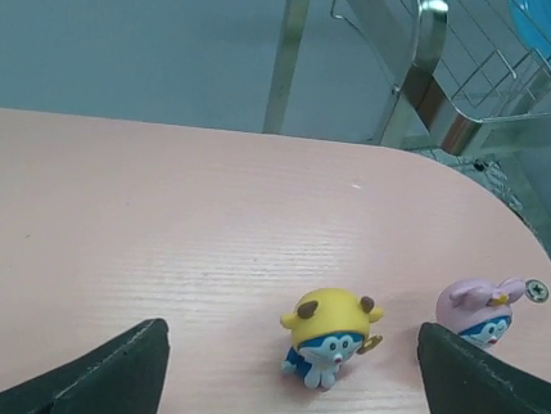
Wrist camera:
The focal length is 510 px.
Q1. Is the pink bear toy at (474,309) left or right of the robot hand?
A1. The answer is right.

Q2. Is the pink bear toy at (474,309) still farther away than 0.013 m along the line the tool tip is pointing? (Y/N)
A2. Y

